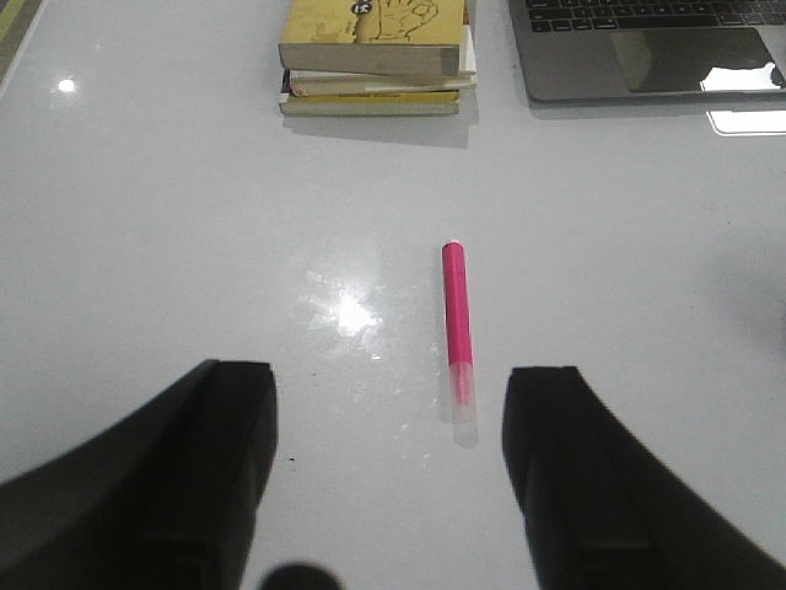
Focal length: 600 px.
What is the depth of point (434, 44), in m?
0.469
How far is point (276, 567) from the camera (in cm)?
32.9
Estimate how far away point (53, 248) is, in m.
0.450
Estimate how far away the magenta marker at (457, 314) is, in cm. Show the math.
Actual span ≈ 12.6 cm
Edge pixels: (453, 241), (464, 424)
Span in pixels = √((464 - 453)² + (424 - 241)²) = 183 px
Distance = focal length · actual span / span in pixels = 600 · 12.6 / 183 = 41.3 cm
